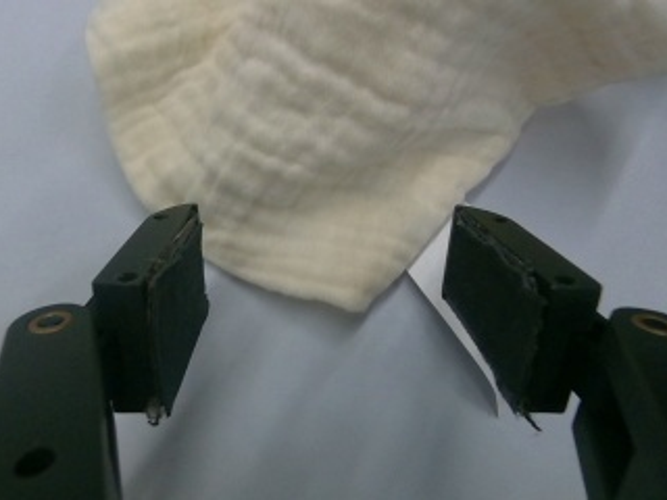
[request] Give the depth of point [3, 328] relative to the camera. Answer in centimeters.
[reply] 11.1
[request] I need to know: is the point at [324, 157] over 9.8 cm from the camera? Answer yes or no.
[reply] yes
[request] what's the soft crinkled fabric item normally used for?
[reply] Wiping or drying things
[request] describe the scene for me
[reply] A crinkled cream cloth lies on a pale, bluish-white surface, running out of view at the top. A thin white strip, possibly paper, sticks out from under it on the right. Two dark gripper fingers with worn pads come in from the left and right edges.
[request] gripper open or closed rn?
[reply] Open
